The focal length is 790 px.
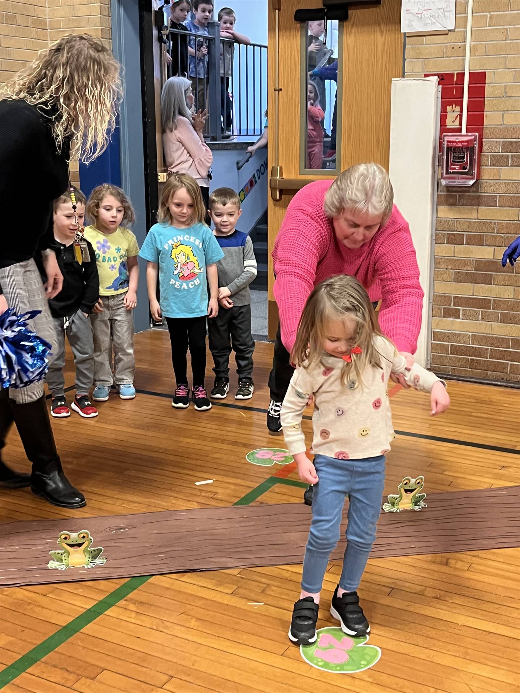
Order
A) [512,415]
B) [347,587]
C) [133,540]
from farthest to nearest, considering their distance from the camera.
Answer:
[512,415] → [133,540] → [347,587]

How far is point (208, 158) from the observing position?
6.14 meters

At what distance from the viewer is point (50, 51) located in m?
2.67

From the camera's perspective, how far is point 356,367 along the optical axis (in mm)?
2090

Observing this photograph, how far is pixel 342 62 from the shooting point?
4.84 m

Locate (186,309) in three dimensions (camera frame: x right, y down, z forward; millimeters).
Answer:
(-378, -191, 4094)

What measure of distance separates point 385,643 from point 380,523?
0.71 metres

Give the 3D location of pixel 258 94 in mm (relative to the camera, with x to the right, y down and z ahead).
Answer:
(-25, -3149, 9906)

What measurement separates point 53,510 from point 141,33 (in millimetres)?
3788

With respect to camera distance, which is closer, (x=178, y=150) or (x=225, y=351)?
(x=225, y=351)

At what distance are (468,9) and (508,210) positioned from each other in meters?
1.09

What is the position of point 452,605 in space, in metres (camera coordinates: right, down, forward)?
(0.58, 0.78, 2.39)

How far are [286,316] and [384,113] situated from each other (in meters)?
2.71

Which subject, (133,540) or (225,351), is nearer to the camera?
(133,540)

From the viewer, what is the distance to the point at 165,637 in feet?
7.32

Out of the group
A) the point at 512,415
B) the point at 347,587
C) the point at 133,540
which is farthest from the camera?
the point at 512,415

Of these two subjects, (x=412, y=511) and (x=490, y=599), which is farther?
(x=412, y=511)

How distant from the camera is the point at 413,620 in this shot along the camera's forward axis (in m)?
2.32

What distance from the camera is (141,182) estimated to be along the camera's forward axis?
5707 mm

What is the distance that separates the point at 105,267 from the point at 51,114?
165 centimetres

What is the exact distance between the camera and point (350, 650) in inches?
85.4

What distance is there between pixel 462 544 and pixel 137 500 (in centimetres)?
125

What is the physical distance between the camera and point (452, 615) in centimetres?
234
